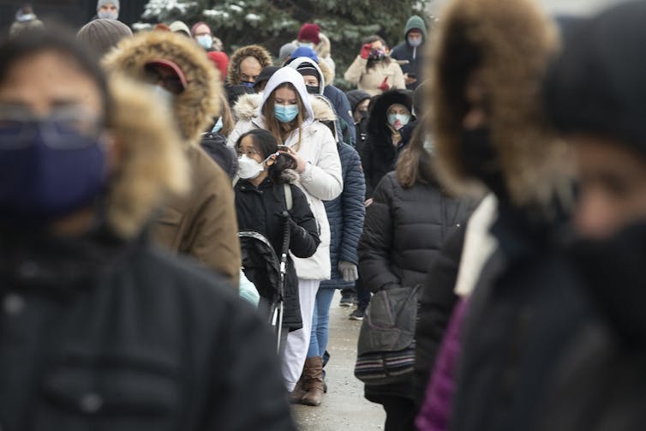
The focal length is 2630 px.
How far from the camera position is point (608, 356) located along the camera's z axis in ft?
12.8

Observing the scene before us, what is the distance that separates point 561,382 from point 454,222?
772 centimetres

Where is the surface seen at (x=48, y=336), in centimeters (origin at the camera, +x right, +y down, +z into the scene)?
(-45, 20, 432)

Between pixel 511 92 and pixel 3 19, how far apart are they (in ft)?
128

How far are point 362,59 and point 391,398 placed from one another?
21941 mm

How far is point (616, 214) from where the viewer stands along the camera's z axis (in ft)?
12.3

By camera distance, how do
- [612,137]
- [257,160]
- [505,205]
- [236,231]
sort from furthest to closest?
1. [257,160]
2. [236,231]
3. [505,205]
4. [612,137]

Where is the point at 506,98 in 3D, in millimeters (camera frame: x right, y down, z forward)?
(363, -232, 5204)

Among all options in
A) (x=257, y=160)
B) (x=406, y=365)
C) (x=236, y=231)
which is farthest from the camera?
(x=257, y=160)

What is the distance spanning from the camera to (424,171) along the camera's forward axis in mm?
11695

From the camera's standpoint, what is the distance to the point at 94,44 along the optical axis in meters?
10.9

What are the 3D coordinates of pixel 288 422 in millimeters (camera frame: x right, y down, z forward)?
(-61, 361, 4601)

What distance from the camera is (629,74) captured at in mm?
3711

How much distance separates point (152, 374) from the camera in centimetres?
433

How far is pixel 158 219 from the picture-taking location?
333 inches

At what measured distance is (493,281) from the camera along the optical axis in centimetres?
472

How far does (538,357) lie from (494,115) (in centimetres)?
100

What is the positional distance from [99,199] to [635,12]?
1153 millimetres

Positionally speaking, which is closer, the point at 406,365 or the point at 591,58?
the point at 591,58

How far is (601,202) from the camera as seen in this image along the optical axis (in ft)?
12.5

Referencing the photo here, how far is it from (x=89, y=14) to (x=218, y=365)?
38.0m

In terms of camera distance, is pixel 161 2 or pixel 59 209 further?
pixel 161 2

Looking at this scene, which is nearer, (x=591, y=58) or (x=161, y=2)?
(x=591, y=58)
